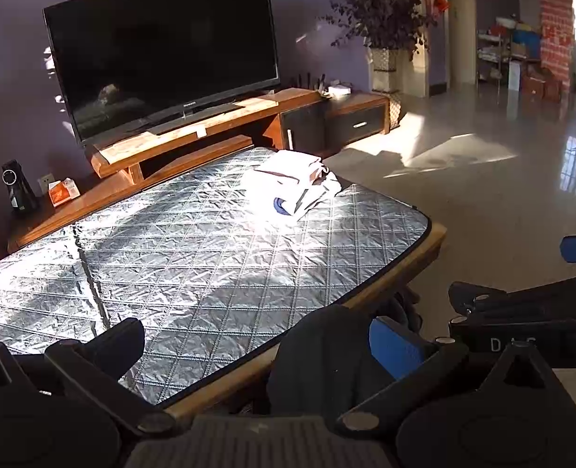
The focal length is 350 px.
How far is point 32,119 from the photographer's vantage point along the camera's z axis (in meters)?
1.221

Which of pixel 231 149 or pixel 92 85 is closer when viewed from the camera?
pixel 92 85

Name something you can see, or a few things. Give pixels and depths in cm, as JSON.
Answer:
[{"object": "dark plant", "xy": [381, 13], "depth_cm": 167.3}, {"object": "silver quilted cover", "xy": [184, 262], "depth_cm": 63.4}, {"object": "wooden stand", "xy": [212, 126], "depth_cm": 141.3}, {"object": "large TV", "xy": [160, 56], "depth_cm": 128.2}]

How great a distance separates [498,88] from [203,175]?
4088 mm

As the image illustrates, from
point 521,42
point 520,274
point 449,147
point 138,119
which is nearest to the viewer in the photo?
point 520,274

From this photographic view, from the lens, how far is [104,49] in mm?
1113

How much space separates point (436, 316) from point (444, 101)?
8.704 feet

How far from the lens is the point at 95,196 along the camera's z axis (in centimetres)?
125.4

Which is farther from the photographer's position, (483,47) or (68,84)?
(483,47)

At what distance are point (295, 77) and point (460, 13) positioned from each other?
2826 mm

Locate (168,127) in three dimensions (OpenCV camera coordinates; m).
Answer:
(-0.503, -0.459, 1.387)

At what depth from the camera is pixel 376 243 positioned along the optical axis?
628 mm

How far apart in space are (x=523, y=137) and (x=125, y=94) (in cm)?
258.7

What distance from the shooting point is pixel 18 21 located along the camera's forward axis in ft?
3.197

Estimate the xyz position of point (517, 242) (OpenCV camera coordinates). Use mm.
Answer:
(918, 30, 1175)

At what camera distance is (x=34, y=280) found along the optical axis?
62.2 centimetres

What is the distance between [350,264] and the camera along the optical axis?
1.932 feet

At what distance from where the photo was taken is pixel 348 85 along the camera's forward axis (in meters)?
2.244
